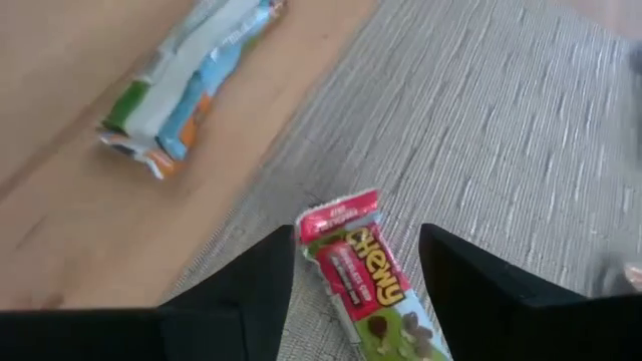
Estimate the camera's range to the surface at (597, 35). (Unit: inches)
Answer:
About 10.2 inches.
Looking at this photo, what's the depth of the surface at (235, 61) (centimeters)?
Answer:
About 16.6 centimeters.
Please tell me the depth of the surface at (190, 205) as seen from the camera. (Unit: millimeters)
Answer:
About 139 millimeters.
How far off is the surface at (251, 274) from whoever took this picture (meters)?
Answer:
About 0.071 meters.
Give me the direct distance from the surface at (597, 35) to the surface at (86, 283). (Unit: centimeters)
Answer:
About 37.1 centimeters.
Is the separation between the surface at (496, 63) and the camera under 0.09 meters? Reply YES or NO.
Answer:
NO.
